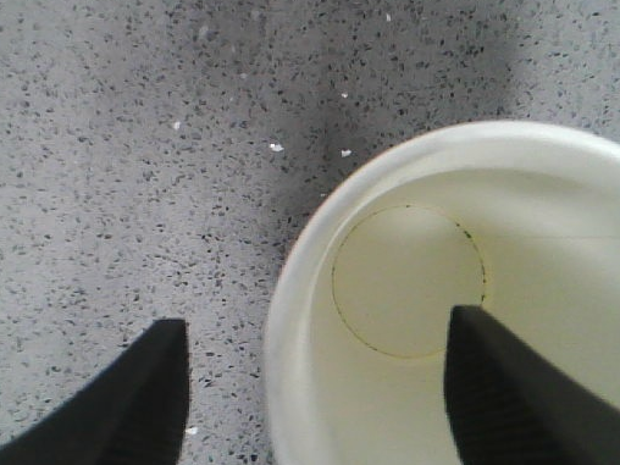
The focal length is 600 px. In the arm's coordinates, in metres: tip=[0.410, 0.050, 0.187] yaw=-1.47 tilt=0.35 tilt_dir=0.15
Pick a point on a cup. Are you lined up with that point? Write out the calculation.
Cup: at (549, 226)
Going straight down, the gripper lands at: (317, 347)
Offset right in the picture ≈ 0.061 m
Offset up in the picture ≈ 0.022 m
Picture right, in the arm's axes = (cos(yaw), sin(yaw)) = (cos(-1.47), sin(-1.47)) = (0.101, -0.995)
Picture up, in the arm's axes = (-sin(yaw), cos(yaw)) = (0.995, 0.101)
Move = offset right · picture right + offset up · picture up = 0.061 · (0.101, -0.995) + 0.022 · (0.995, 0.101) = (0.028, -0.058) m
New position = tip + move = (0.410, 0.050) + (0.028, -0.058) = (0.438, -0.008) m
Distance to move = √(0.028² + (-0.058)²) = 0.064 m
Lined up (within 0.02 m)? 0.064 ≥ 0.02, so no
